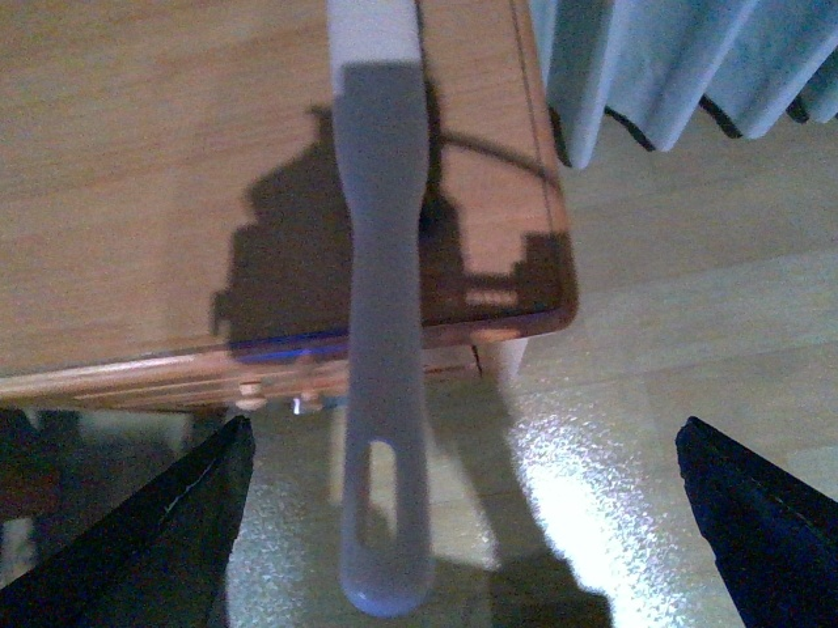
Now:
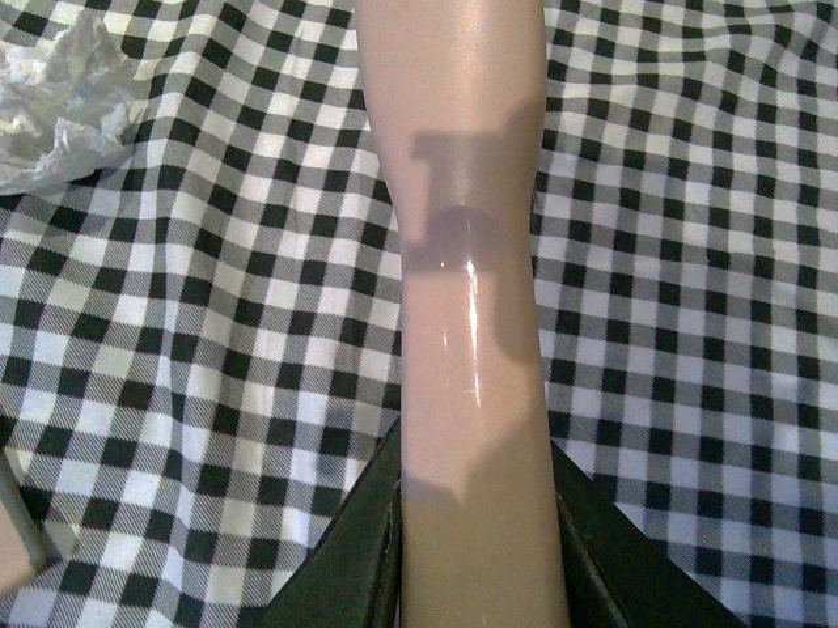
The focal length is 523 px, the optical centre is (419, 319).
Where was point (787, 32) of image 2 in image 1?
out of view
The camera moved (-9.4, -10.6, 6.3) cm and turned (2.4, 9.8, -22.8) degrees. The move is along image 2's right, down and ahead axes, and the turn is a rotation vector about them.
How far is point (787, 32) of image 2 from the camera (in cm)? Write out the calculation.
Match in image 1: out of view, so can't triangulate
Estimated depth: about 24.6 cm
